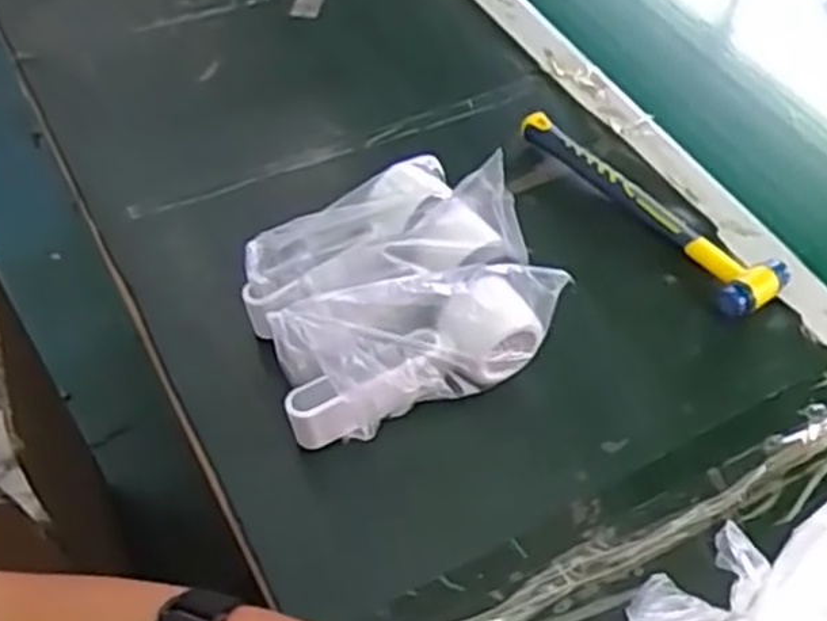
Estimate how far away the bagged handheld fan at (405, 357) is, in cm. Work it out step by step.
Edge pixels: (275, 351), (569, 284)
Real span across the line of sight ≈ 19.0 cm
Apparent span = √((569 - 275)² + (351 - 284)²) = 302 px
Focal length ≈ 910 px
Distance from the camera = focal length × real span / apparent span = 910 × 19.0 / 302 = 57.3 cm
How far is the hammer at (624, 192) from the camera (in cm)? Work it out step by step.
Edge pixels: (521, 133), (779, 295)
Real span across the line of sight ≈ 23.0 cm
Apparent span = √((779 - 521)² + (295 - 133)²) = 305 px
Distance from the camera = focal length × real span / apparent span = 910 × 23.0 / 305 = 68.6 cm
